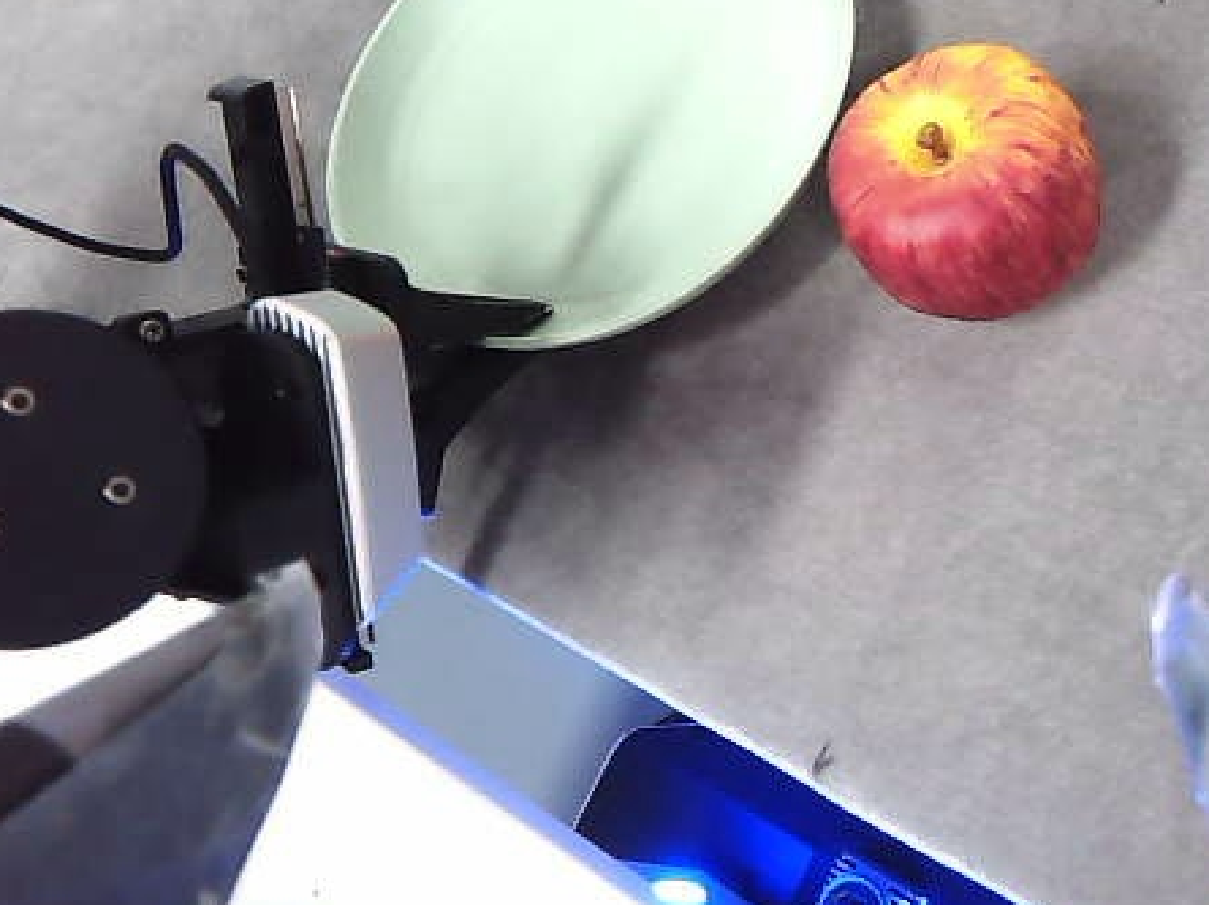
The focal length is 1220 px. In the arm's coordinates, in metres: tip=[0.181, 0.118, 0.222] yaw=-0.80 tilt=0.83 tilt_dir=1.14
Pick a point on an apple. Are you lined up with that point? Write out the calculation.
Apple: at (968, 178)
Spot straight below the gripper: (1039, 775)
Gap right in the image ≈ 0.003 m
Gap up in the image ≈ 0.138 m
Image right, in the arm's axes = (cos(yaw), sin(yaw)) = (cos(-0.80), sin(-0.80)) = (0.697, -0.717)
Image up, in the arm's axes = (-sin(yaw), cos(yaw)) = (0.717, 0.697)
Move = gap right × image right + gap up × image up = 0.003 × (0.697, -0.717) + 0.138 × (0.717, 0.697) = (0.101, 0.094) m
Target = tip + move = (0.181, 0.118) + (0.101, 0.094) = (0.282, 0.212) m
Distance to move = √(0.101² + 0.094²) = 0.138 m
Lined up (within 0.02 m)? 0.138 ≥ 0.02, so no
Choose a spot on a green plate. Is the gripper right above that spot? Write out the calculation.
Green plate: at (604, 82)
Spot straight below the gripper: (1039, 775)
Gap right in the image ≈ -0.138 m
Gap up in the image ≈ 0.244 m
Image right, in the arm's axes = (cos(yaw), sin(yaw)) = (cos(-0.80), sin(-0.80)) = (0.697, -0.717)
Image up, in the arm's axes = (-sin(yaw), cos(yaw)) = (0.717, 0.697)
Move = gap right × image right + gap up × image up = -0.138 × (0.697, -0.717) + 0.244 × (0.717, 0.697) = (0.079, 0.269) m
Target = tip + move = (0.181, 0.118) + (0.079, 0.269) = (0.260, 0.387) m
Distance to move = √(0.079² + 0.269²) = 0.280 m
Lined up (within 0.02 m)? 0.280 ≥ 0.02, so no
